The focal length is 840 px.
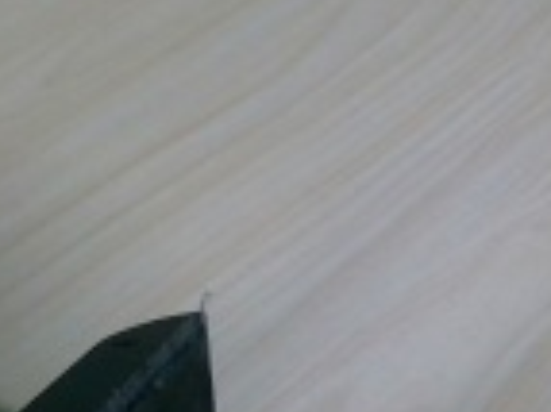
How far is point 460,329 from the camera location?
0.259 m

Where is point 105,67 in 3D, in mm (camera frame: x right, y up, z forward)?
(-59, 50, 336)

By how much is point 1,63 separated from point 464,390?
0.208 m

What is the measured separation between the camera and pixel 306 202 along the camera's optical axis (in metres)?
0.293

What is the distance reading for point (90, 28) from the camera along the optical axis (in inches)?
13.74

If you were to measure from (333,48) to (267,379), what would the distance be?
142 mm

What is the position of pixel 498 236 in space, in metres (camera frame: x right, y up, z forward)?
(0.076, -0.010, 0.279)

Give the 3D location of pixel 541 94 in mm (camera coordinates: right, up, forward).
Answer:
(102, 44, 316)

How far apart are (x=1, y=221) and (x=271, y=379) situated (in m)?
0.105

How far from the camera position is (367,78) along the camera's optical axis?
0.326m

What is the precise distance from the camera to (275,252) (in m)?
0.282

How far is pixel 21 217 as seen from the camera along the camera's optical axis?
11.73 inches

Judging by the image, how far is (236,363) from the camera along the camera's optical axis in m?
0.259

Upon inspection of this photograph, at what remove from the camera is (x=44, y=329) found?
27.2 cm

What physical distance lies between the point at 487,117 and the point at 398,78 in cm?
3.8

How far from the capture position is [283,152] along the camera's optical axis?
1.007 feet

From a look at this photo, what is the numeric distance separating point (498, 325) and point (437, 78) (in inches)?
4.29
